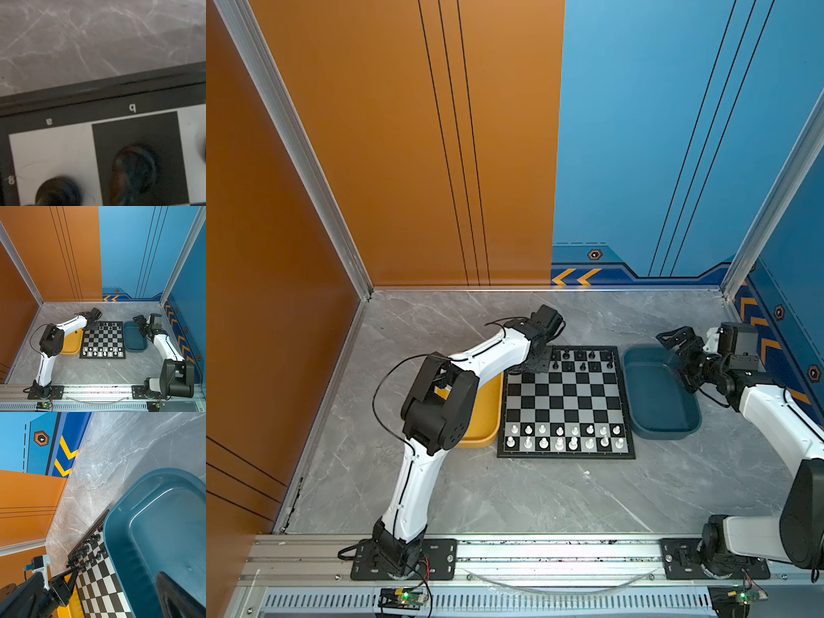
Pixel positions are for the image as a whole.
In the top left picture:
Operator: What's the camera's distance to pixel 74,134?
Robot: 11.0cm or so.
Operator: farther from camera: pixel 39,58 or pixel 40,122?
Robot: Pixel 39,58 is the more distant one.
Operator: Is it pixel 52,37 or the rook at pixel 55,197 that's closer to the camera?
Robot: The rook at pixel 55,197 sits closer.
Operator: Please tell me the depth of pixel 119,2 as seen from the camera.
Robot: About 12.5cm.
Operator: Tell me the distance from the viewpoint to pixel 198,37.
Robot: I'd say 11.4cm.
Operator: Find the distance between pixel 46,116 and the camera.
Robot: Looks like 11.3cm.
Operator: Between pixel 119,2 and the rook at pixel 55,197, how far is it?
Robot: Around 8.7cm.
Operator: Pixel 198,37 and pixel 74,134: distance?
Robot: The distance is about 7.0cm.
